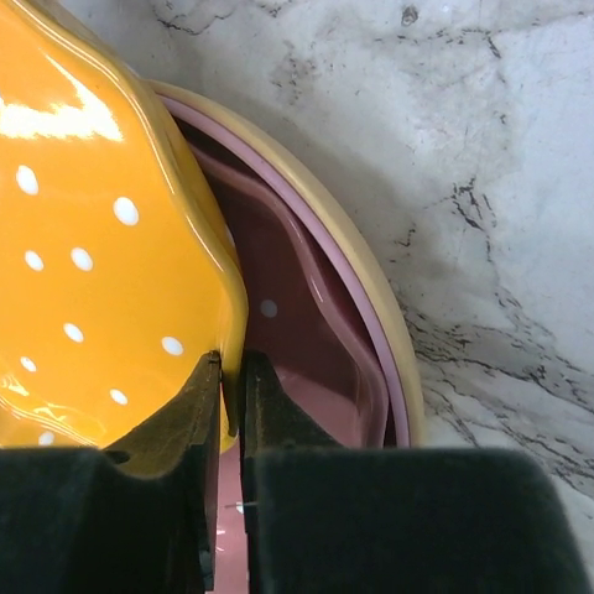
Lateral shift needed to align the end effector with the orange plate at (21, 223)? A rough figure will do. 7 centimetres to the left.
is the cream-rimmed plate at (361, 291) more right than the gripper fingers Yes.
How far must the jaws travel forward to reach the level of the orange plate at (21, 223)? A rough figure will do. Around 4 centimetres.
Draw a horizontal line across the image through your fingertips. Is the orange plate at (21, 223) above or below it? Above.
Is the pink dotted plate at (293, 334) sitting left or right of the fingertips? Right.
